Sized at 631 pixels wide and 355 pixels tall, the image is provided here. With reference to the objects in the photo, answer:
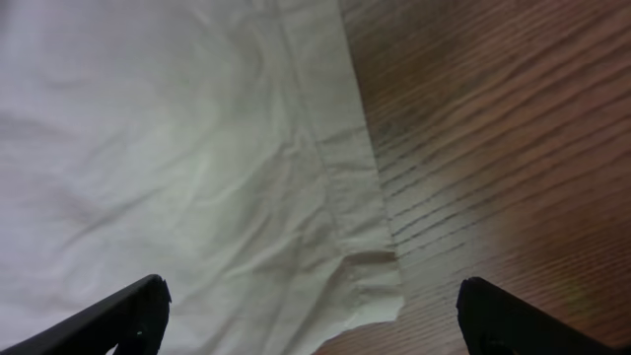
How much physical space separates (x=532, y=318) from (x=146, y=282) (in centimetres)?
9.2

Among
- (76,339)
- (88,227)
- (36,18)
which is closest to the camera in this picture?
(76,339)

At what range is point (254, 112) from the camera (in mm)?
156

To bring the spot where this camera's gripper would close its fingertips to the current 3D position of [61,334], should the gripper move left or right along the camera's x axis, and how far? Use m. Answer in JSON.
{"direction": "left", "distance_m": 0.047}

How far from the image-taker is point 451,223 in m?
0.180

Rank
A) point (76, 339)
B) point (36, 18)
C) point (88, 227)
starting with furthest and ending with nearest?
point (88, 227) → point (36, 18) → point (76, 339)

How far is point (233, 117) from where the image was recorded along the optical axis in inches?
6.21

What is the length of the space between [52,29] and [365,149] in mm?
161

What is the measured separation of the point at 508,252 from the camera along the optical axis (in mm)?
184

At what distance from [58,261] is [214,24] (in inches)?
6.39

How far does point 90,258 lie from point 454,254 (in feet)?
0.695

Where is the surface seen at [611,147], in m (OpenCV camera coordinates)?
(0.150, -0.014, 0.159)

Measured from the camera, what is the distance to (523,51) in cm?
14.6

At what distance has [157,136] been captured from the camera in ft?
0.547

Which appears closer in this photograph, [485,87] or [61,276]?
[485,87]

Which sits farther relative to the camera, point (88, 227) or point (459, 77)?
point (88, 227)

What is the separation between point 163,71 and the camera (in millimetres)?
150

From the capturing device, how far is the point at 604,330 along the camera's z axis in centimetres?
20.0

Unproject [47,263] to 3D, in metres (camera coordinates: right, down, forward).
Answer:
(-0.155, 0.051, 0.185)

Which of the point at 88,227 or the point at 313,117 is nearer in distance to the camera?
the point at 313,117

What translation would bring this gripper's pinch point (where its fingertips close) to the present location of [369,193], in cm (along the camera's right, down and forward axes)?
(3.1, -2.5, 7.9)

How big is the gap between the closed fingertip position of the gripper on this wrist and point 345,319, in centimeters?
10.8

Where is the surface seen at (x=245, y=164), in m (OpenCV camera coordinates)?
(-0.036, -0.006, 0.169)

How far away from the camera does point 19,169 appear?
0.569 ft

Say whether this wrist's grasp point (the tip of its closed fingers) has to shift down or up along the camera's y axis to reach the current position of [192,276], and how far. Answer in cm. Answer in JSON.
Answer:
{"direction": "down", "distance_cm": 2.5}

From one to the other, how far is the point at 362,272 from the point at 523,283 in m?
0.098

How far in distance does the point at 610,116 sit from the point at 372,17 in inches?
4.93
